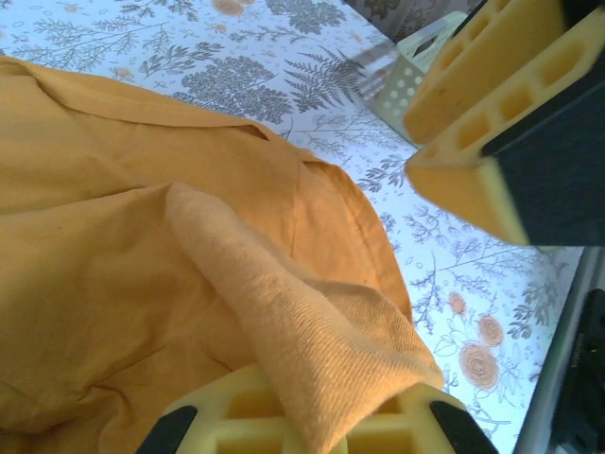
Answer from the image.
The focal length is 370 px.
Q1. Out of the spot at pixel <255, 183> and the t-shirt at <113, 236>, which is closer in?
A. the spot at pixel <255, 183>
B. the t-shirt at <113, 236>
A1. B

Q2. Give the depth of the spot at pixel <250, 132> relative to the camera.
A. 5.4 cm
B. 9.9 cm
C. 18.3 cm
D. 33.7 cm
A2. D

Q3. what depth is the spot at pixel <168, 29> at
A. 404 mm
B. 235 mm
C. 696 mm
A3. A

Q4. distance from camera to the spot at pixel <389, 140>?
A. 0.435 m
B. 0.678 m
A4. A

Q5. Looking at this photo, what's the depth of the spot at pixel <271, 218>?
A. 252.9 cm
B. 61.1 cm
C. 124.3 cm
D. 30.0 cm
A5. D

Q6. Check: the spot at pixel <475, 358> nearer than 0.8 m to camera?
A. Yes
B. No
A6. A

